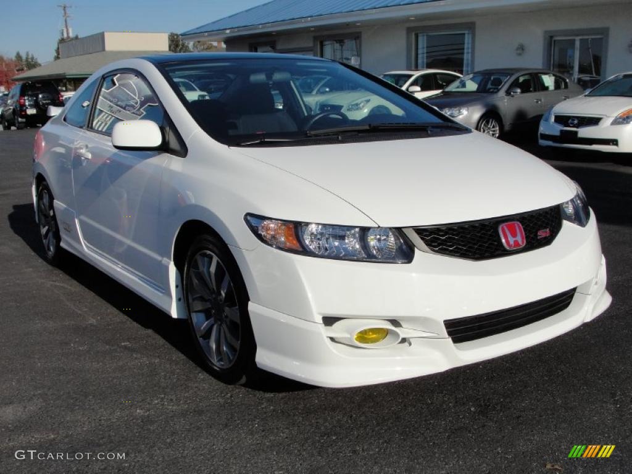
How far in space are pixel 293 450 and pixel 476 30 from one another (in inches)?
678

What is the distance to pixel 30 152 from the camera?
15.8 meters

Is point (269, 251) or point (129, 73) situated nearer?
point (269, 251)

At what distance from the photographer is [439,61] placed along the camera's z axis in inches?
777

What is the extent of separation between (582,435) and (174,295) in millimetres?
2070

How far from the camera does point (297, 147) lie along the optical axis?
3438 millimetres

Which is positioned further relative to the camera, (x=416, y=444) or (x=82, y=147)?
(x=82, y=147)

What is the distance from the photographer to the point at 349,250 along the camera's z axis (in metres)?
2.78

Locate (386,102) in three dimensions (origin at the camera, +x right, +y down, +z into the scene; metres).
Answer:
(0.45, -0.86, 4.41)

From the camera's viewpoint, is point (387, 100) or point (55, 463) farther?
point (387, 100)

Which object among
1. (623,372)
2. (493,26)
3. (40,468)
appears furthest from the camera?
(493,26)

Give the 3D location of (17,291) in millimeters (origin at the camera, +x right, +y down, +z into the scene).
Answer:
(-2192, 397, 5043)

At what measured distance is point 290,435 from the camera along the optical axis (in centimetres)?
290

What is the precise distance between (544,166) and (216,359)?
1.94 meters

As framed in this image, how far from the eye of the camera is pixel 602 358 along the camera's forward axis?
3.55m

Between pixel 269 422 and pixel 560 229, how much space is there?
160 centimetres

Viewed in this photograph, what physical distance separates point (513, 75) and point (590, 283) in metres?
10.8

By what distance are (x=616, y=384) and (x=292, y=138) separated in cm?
200

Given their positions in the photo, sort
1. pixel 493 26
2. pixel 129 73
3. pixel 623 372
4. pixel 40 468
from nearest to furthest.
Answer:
pixel 40 468 → pixel 623 372 → pixel 129 73 → pixel 493 26

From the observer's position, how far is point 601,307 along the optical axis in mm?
3406

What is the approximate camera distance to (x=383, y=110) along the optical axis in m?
4.25

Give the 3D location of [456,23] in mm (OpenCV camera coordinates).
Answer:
(3810, -5786, 18625)

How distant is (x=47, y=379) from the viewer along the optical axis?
11.5 ft
